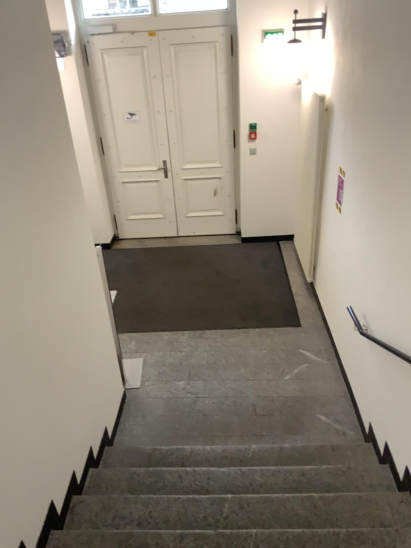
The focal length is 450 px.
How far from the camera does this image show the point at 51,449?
90.7 inches

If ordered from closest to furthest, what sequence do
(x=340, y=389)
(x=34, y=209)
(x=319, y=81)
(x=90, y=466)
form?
(x=34, y=209) < (x=90, y=466) < (x=340, y=389) < (x=319, y=81)

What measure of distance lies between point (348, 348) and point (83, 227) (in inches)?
89.1

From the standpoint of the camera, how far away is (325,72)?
4.36 m

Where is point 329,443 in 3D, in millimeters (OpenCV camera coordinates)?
(904, 1265, 3287)

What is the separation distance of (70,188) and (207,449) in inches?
78.8

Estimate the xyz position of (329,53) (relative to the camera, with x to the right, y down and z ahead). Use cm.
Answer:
(115, -198, 419)

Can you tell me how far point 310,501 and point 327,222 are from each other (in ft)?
9.13

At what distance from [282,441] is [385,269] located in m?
1.46

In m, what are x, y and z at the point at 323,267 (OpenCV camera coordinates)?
(1.26, 0.00, 4.83)

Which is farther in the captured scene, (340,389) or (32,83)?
(340,389)

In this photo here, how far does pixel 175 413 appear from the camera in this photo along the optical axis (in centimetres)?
376

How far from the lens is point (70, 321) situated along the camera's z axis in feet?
8.59

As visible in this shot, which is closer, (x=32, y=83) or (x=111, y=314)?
(x=32, y=83)

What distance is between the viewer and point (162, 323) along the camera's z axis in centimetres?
488

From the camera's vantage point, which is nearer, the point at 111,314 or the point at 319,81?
the point at 111,314

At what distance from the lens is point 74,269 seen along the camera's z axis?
273cm

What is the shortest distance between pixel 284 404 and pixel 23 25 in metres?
3.18

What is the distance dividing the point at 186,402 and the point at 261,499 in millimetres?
1388

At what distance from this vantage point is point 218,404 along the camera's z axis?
3.82 m

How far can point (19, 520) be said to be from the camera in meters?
1.98

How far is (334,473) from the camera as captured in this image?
2855 millimetres

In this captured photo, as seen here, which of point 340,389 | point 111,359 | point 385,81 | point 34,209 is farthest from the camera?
point 340,389
